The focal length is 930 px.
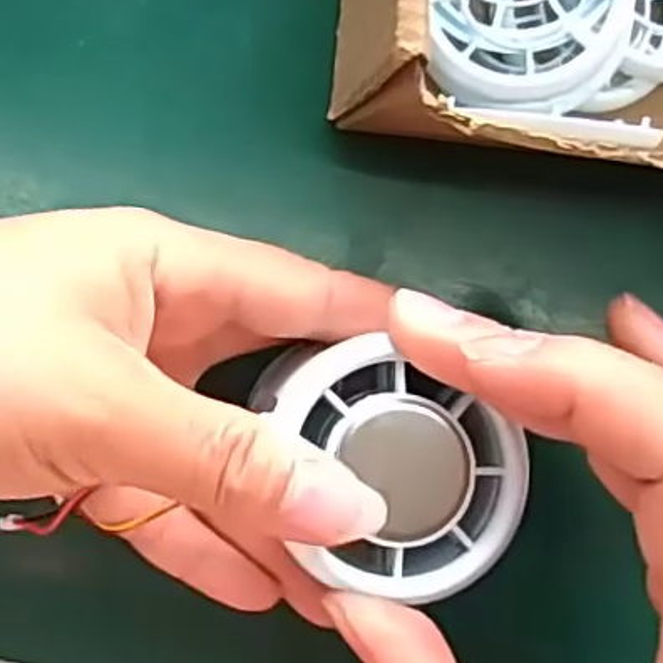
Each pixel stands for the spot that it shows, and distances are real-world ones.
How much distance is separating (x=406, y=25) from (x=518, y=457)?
0.315ft

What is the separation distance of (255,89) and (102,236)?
0.275 ft

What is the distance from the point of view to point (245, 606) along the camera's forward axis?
0.773ft

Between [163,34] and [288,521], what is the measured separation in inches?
5.37

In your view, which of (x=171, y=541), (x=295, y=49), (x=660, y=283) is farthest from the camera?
(x=660, y=283)

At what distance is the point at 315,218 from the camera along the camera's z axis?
25.9 cm

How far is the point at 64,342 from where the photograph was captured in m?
0.169

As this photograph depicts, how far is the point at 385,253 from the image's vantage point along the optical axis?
26.4 cm

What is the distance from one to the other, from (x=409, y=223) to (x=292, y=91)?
5.0 cm

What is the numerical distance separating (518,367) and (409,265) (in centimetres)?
9.0

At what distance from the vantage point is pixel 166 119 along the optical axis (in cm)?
24.7

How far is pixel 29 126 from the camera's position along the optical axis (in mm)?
236

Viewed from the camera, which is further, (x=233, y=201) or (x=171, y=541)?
(x=233, y=201)

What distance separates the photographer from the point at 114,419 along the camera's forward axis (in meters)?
0.170

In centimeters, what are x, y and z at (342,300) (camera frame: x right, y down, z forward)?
(0.2, -0.8, 22.1)

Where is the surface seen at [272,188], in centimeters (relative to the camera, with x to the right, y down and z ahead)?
(-1.7, -4.0, 25.6)

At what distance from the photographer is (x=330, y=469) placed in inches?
7.57

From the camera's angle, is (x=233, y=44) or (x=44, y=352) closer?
(x=44, y=352)

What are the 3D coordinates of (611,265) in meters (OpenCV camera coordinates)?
(0.079, -0.020, 0.283)

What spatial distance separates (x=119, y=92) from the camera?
242 millimetres

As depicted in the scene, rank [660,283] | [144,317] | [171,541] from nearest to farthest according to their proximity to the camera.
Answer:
1. [144,317]
2. [171,541]
3. [660,283]

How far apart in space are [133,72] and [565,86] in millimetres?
116
